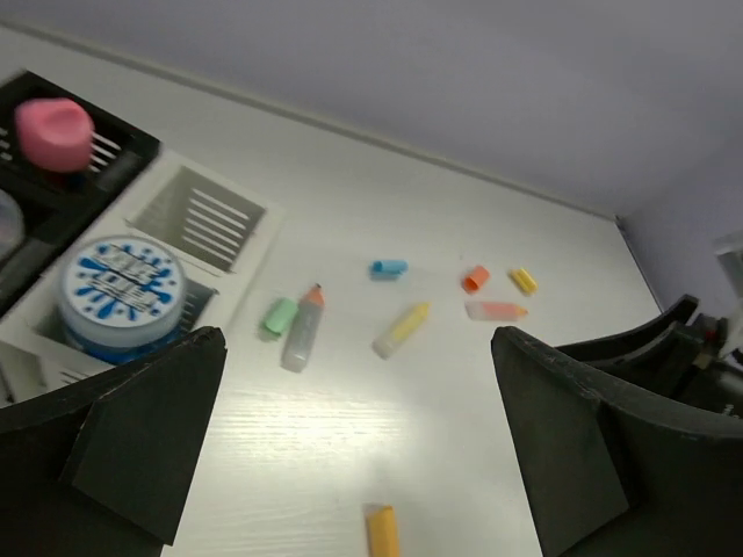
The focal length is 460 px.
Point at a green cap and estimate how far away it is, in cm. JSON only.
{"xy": [280, 318], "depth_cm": 45.8}
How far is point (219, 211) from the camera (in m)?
0.383
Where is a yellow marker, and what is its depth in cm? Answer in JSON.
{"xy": [411, 319], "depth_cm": 54.5}
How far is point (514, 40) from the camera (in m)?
0.627
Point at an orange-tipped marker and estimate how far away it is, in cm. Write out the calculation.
Pixel: (478, 277)
Opposite edges: (465, 290), (486, 269)
Span in pixels = √((486 - 465)² + (290 - 269)²) = 30 px
Actual span ≈ 4.3 cm
Depth = focal length × actual span / span in pixels = 460 × 4.3 / 30 = 65.9 cm
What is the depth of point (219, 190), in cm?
36.7
